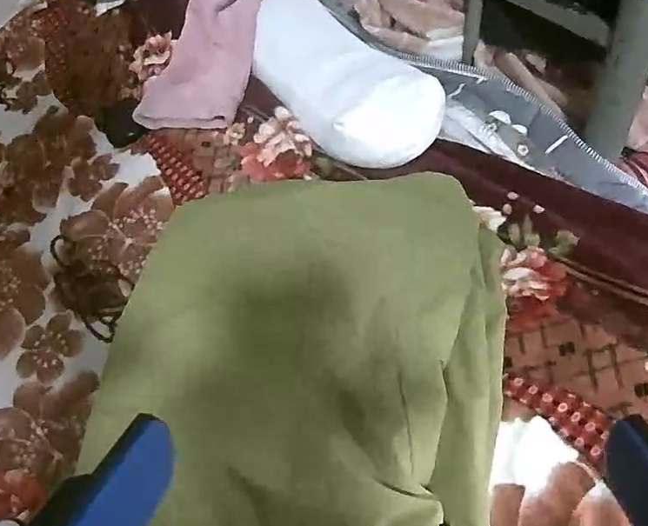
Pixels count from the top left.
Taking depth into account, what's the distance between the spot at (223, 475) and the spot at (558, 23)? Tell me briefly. About 0.524 m apart.
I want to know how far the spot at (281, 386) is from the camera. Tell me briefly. The spot at (281, 386) sits about 0.381 m away.
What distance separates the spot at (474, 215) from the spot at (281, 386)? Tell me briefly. Straight line: 0.217 m.
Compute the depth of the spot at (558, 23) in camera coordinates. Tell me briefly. It's roughly 0.488 m from the lens.
